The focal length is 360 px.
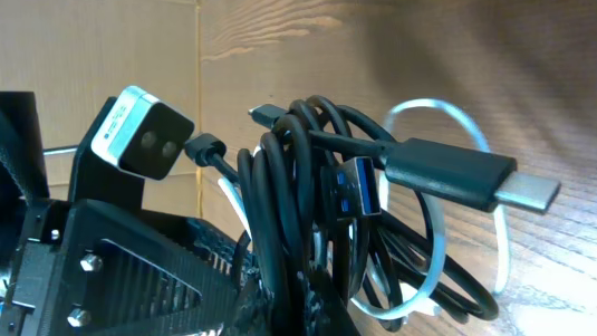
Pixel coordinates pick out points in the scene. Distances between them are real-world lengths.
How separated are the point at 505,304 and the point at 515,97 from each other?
5.46 inches

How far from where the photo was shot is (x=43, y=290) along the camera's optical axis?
137 millimetres

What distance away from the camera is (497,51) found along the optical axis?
0.244 metres

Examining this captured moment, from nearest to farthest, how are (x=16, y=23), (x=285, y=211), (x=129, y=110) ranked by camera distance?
1. (x=285, y=211)
2. (x=129, y=110)
3. (x=16, y=23)

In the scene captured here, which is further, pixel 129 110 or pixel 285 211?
pixel 129 110

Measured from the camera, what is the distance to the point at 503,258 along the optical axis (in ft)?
0.817

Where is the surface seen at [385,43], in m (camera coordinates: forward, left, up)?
(0.328, -0.077, 0.111)

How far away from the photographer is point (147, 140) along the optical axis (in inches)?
7.40

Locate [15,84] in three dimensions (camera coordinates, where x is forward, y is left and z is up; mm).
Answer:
(644, 530, 157)

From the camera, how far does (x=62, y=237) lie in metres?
0.141

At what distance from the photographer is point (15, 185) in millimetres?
198

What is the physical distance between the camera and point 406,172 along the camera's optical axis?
0.109 meters

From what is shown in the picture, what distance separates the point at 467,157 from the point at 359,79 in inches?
10.64

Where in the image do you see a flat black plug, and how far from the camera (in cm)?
(451, 177), 10.2 cm

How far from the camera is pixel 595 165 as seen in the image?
8.02 inches

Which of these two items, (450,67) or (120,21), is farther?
(120,21)

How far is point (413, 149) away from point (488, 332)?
221 mm

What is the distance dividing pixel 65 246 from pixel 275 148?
100 mm
